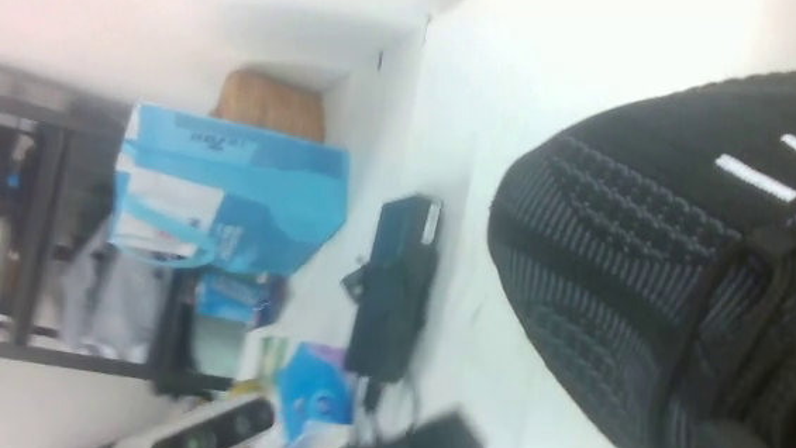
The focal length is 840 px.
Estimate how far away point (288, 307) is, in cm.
139.2
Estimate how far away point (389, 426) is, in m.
0.935
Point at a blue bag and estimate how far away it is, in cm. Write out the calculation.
Pixel: (235, 197)
Edges: (116, 176), (339, 225)
Apparent span = sqrt((339 - 116)^2 + (225 - 176)^2) = 228 px
Real span: about 31.6 cm
Depth = focal length * real span / apparent span = 840 * 31.6 / 228 = 116.4 cm
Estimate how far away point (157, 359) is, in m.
1.890
